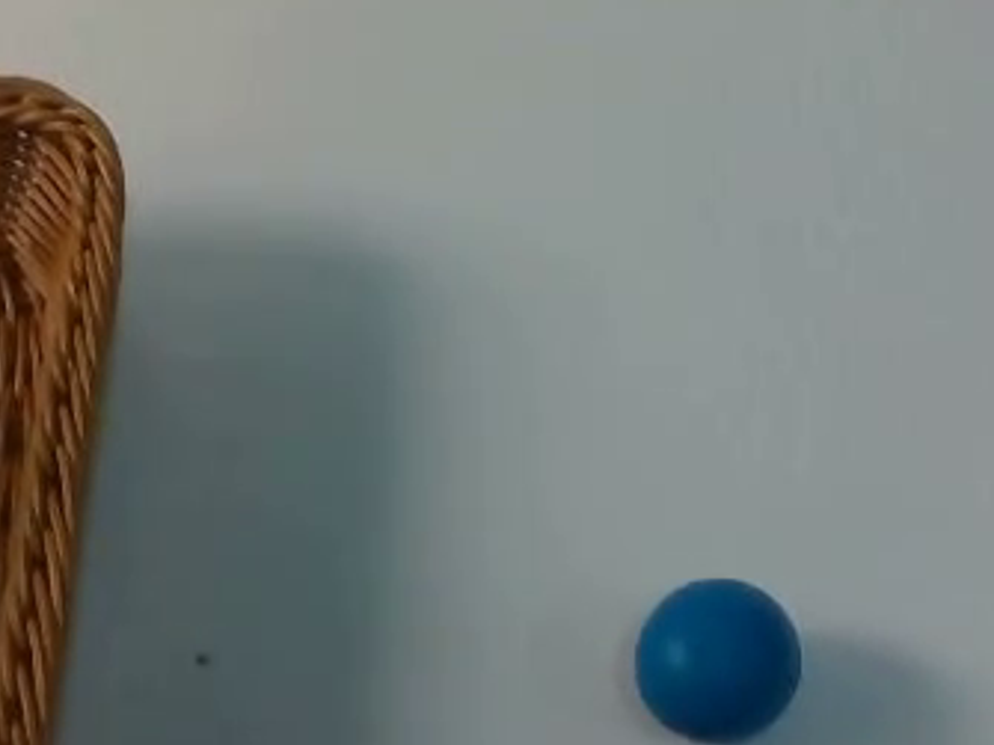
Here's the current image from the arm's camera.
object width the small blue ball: 4.2 cm
